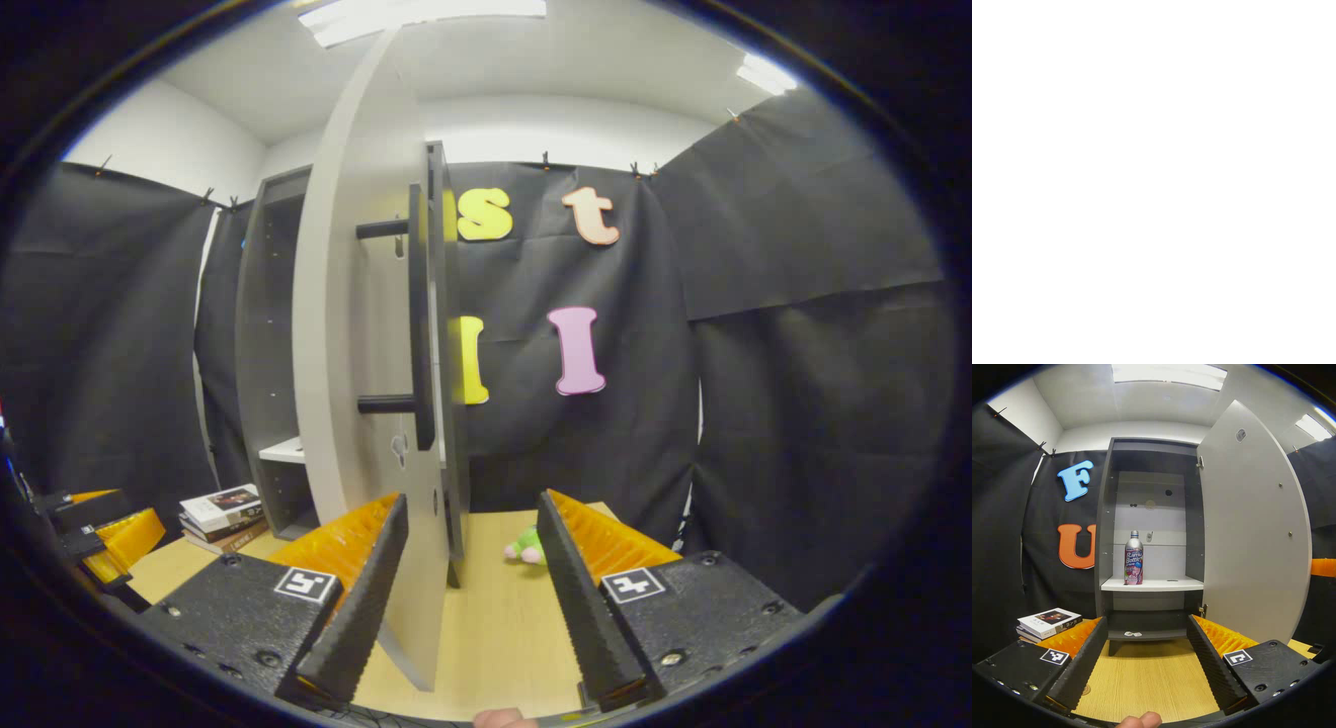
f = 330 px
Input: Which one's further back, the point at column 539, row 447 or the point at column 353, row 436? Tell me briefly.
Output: The point at column 539, row 447.
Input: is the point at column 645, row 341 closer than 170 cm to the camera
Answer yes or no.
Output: Yes.
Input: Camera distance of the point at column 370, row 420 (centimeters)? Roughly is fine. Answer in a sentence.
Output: I'd estimate 15 cm.
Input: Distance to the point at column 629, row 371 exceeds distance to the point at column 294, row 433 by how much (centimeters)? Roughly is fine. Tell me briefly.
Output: About 36 cm further away.
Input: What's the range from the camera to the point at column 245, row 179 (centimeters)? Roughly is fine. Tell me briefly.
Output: Roughly 98 cm.
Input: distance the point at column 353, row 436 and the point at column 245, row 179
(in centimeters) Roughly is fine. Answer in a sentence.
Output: I'd say 174 cm.
